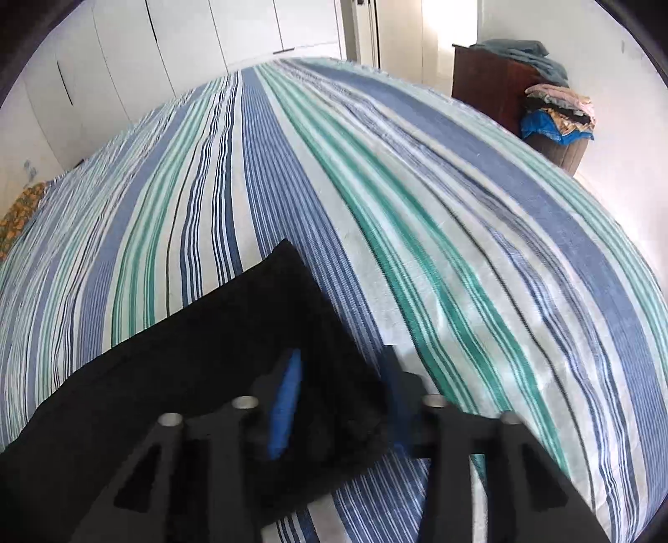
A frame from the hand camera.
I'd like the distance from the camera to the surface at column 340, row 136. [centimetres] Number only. 23.8
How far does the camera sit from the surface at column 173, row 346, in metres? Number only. 0.133
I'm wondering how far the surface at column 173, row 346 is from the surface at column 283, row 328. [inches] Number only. 2.9
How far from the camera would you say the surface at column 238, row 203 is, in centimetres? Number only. 19.7
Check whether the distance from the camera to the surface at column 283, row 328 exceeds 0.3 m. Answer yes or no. no
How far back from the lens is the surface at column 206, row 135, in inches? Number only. 12.3
